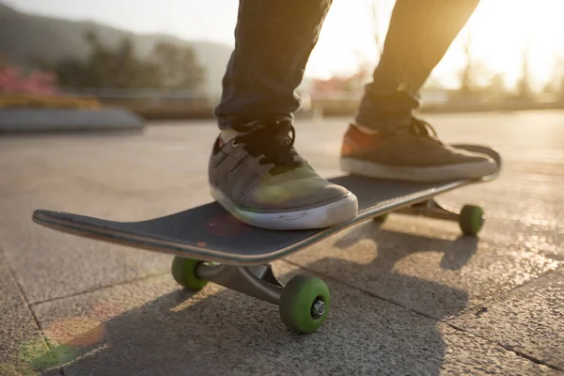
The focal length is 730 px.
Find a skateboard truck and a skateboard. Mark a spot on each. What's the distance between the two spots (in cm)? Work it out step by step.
Skateboard truck: at (264, 288), depth ≈ 94.3 cm
Skateboard: at (255, 245), depth ≈ 89.7 cm
Offset across the image ≈ 5.9 cm
Depth offset = 94.3 − 89.7 = 4.6 cm
Total distance = √(offset across the image² + depth offset²) = √(5.9² + 4.6²) = 7.5 cm
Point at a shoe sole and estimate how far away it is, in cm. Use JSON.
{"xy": [419, 172], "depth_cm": 123.8}
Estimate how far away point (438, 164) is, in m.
1.243
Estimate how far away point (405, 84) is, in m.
1.296
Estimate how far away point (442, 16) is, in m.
1.215
